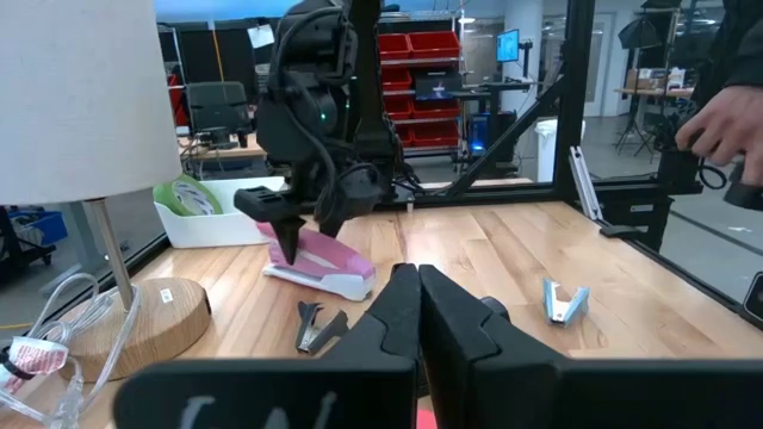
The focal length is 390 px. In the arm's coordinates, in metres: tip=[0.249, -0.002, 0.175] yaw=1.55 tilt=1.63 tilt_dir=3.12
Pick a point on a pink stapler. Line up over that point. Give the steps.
Pink stapler: pixel (329, 268)
Spot straight below the gripper: below the picture
Gap right in the picture: about -0.082 m
Gap up in the picture: about 0.327 m
Picture right, in the arm's axes = (cos(yaw), sin(yaw)) = (cos(1.55), sin(1.55)) = (0.021, 1.000)
Picture up, in the arm's axes = (-sin(yaw), cos(yaw)) = (-1.000, 0.021)
Move = gap right * picture right + gap up * picture up = -0.082 * (0.021, 1.000) + 0.327 * (-1.000, 0.021) = (-0.329, -0.075) m
Target = tip + move = (0.249, -0.002) + (-0.329, -0.075) = (-0.080, -0.077) m
Length of the move = sqrt((-0.329)^2 + (-0.075)^2) = 0.337 m
Lined up already (within 0.02 m)? 0.337 >= 0.02, so no
